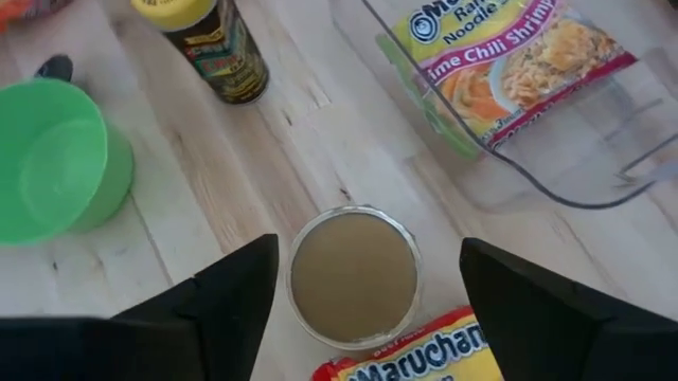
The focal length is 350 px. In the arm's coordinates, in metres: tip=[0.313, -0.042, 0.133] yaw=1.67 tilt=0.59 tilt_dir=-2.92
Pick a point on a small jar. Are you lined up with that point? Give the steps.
Small jar: at (355, 277)
Where the gripper would land: (372, 255)
Gap right in the image ~ -0.008 m
Gap up in the image ~ -0.009 m
Image right, in the arm's axes = (cos(yaw), sin(yaw)) = (cos(1.67), sin(1.67)) = (-0.099, 0.995)
Image up, in the arm's axes = (-sin(yaw), cos(yaw)) = (-0.995, -0.099)
Move = gap right * image right + gap up * image up = -0.008 * (-0.099, 0.995) + (-0.009) * (-0.995, -0.099) = (0.010, -0.007) m
Target = tip + move = (0.313, -0.042) + (0.010, -0.007) = (0.323, -0.049) m
Distance to move = sqrt(0.010**2 + (-0.007)**2) = 0.012 m
Lined up (within 0.02 m)? 0.012 < 0.02, so yes
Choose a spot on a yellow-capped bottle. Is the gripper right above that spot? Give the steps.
Yellow-capped bottle: at (207, 48)
Where the gripper would land: (372, 255)
Gap right in the image ~ -0.098 m
Gap up in the image ~ 0.126 m
Image right, in the arm's axes = (cos(yaw), sin(yaw)) = (cos(1.67), sin(1.67)) = (-0.099, 0.995)
Image up, in the arm's axes = (-sin(yaw), cos(yaw)) = (-0.995, -0.099)
Move = gap right * image right + gap up * image up = -0.098 * (-0.099, 0.995) + 0.126 * (-0.995, -0.099) = (-0.116, -0.110) m
Target = tip + move = (0.313, -0.042) + (-0.116, -0.110) = (0.197, -0.152) m
Distance to move = sqrt((-0.116)**2 + (-0.110)**2) = 0.160 m
Lined up (within 0.02 m)? 0.160 >= 0.02, so no
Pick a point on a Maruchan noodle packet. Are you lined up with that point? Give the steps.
Maruchan noodle packet: at (425, 355)
Where the gripper would land: (372, 255)
Gap right in the image ~ 0.029 m
Gap up in the image ~ -0.052 m
Image right, in the arm's axes = (cos(yaw), sin(yaw)) = (cos(1.67), sin(1.67)) = (-0.099, 0.995)
Image up, in the arm's axes = (-sin(yaw), cos(yaw)) = (-0.995, -0.099)
Move = gap right * image right + gap up * image up = 0.029 * (-0.099, 0.995) + (-0.052) * (-0.995, -0.099) = (0.049, 0.034) m
Target = tip + move = (0.313, -0.042) + (0.049, 0.034) = (0.362, -0.008) m
Distance to move = sqrt(0.049**2 + 0.034**2) = 0.060 m
Lined up (within 0.02 m)? 0.060 >= 0.02, so no
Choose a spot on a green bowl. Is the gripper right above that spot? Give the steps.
Green bowl: at (58, 159)
Where the gripper would land: (372, 255)
Gap right in the image ~ -0.255 m
Gap up in the image ~ 0.083 m
Image right, in the arm's axes = (cos(yaw), sin(yaw)) = (cos(1.67), sin(1.67)) = (-0.099, 0.995)
Image up, in the arm's axes = (-sin(yaw), cos(yaw)) = (-0.995, -0.099)
Move = gap right * image right + gap up * image up = -0.255 * (-0.099, 0.995) + 0.083 * (-0.995, -0.099) = (-0.057, -0.262) m
Target = tip + move = (0.313, -0.042) + (-0.057, -0.262) = (0.256, -0.304) m
Distance to move = sqrt((-0.057)**2 + (-0.262)**2) = 0.268 m
Lined up (within 0.02 m)? 0.268 >= 0.02, so no
